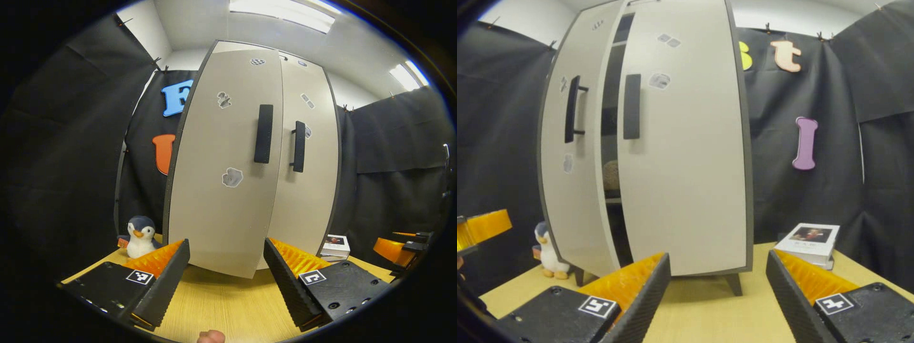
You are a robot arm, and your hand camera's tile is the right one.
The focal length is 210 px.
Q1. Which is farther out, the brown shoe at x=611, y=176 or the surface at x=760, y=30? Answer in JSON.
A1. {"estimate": "surface at x=760, y=30"}

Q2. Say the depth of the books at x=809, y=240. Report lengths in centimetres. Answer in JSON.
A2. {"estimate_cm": 53}

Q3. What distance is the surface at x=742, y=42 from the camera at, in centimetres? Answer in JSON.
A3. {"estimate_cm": 88}

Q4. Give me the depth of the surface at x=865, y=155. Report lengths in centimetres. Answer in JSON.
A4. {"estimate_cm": 73}

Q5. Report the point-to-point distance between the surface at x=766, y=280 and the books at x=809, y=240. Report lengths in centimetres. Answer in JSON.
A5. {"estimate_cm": 22}

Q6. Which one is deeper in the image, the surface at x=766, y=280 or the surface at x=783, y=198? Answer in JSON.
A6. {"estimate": "surface at x=783, y=198"}

